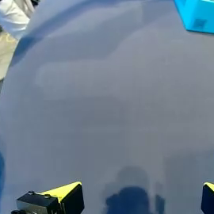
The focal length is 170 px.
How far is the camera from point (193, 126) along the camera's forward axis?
0.360 m

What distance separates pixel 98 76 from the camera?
0.452 meters

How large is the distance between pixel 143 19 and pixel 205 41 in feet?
0.754

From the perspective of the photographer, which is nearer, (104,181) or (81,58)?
(104,181)

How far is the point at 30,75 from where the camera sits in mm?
497

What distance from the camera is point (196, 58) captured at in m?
0.439

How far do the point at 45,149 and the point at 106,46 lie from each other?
0.341m

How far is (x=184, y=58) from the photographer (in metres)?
0.442

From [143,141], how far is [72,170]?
0.179 meters

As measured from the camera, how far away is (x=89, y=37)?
52.3 centimetres

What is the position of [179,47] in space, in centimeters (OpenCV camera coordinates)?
(21.5, -19.3, 46.2)

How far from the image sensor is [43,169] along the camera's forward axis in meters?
0.374

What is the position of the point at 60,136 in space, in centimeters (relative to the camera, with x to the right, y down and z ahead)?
(-11.7, 7.0, 40.0)

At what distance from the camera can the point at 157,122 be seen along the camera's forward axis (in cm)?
37.8

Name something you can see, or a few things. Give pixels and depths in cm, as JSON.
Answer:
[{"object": "tabletop", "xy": [116, 89], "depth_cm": 42.8}]

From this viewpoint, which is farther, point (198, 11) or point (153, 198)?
point (198, 11)

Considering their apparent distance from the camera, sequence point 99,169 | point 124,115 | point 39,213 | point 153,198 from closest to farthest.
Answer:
point 39,213
point 153,198
point 99,169
point 124,115

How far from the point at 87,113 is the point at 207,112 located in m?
0.303
